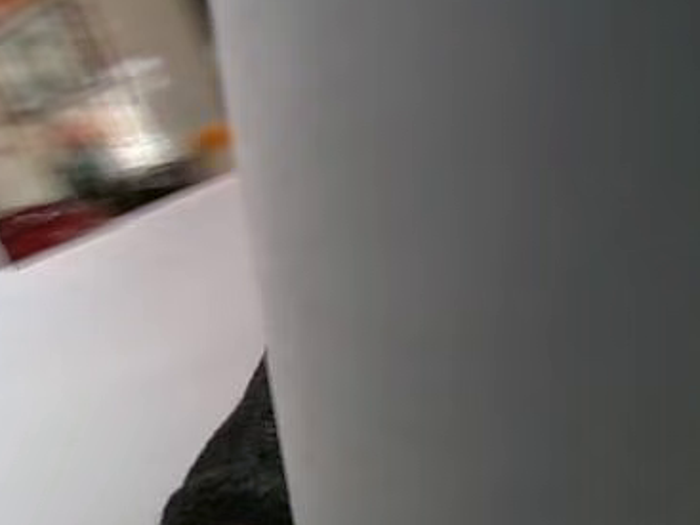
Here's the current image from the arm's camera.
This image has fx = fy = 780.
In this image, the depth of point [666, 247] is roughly 41 mm.
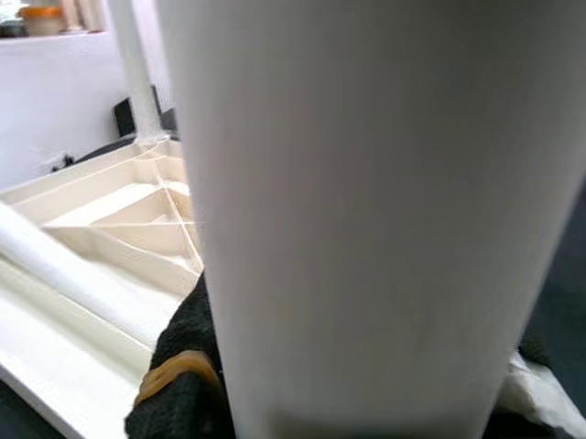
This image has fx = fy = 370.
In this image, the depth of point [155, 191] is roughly 348 mm.
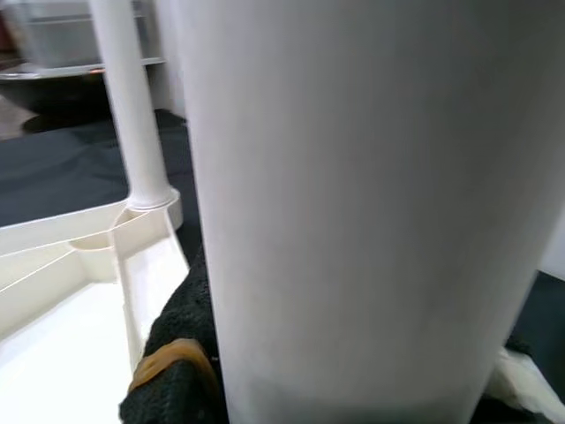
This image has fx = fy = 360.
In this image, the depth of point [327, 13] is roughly 36 mm.
